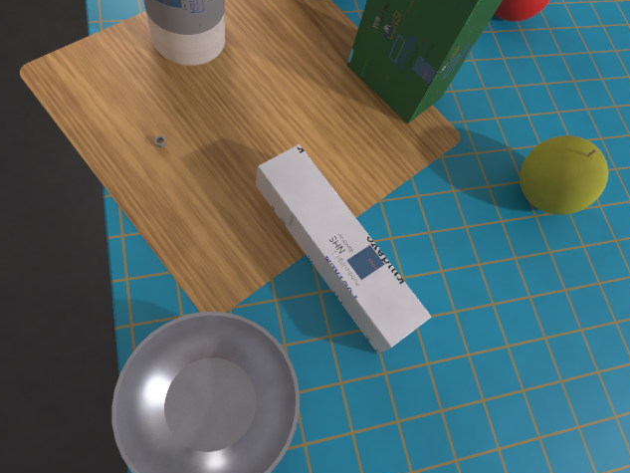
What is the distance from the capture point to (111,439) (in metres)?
0.98

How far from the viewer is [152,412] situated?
347mm

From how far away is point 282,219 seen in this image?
0.43 metres

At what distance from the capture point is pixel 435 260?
1.468ft

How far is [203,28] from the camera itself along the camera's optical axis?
17.78 inches

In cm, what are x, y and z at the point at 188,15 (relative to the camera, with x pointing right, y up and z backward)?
(-11.5, 20.0, -43.2)

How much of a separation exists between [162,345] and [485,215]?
334 millimetres

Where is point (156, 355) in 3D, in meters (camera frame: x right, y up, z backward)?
(-0.123, -0.093, -0.353)

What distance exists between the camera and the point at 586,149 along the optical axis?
0.44 metres

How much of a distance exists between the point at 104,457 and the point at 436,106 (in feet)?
3.15

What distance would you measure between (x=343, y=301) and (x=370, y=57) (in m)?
0.26

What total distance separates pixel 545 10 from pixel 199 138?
0.48 metres

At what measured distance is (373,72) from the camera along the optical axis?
49.5cm

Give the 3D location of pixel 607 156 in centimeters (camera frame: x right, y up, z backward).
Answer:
(33.2, 8.9, -53.4)

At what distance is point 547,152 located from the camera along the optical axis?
17.52 inches

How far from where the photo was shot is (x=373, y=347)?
1.317ft
